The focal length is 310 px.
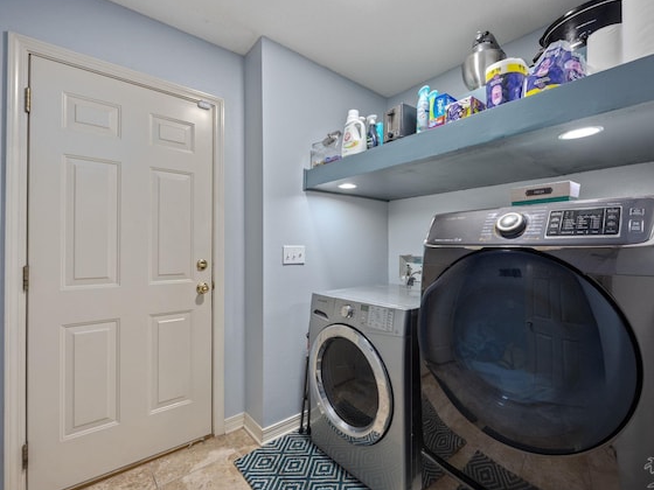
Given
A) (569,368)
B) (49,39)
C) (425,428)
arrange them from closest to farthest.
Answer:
(569,368) → (425,428) → (49,39)

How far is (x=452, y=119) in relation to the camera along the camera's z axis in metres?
1.24

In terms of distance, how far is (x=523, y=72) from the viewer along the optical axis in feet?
3.67

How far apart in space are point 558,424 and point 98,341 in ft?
6.22

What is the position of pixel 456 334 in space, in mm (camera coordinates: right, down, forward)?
(440, 304, 1025)

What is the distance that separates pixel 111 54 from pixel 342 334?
1827mm

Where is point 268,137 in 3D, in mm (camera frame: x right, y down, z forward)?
(-346, -640, 1826)

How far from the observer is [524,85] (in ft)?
3.39

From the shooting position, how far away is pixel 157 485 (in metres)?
1.49

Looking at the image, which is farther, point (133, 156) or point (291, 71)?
point (291, 71)

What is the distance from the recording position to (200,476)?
154cm

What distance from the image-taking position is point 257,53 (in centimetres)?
188

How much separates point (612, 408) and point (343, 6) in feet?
6.30

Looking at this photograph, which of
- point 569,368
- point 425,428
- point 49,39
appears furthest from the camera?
point 49,39

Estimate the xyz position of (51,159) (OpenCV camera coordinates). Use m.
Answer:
(-1.25, -0.39, 1.43)

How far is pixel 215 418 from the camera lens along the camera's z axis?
1.86 metres

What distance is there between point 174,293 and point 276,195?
0.80 metres

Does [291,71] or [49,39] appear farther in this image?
[291,71]

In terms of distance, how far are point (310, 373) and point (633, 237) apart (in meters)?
1.45

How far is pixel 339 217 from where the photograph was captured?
2120 millimetres

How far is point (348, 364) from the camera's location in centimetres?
152

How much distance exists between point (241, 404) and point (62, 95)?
1.92 metres

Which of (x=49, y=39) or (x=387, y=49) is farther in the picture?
(x=387, y=49)
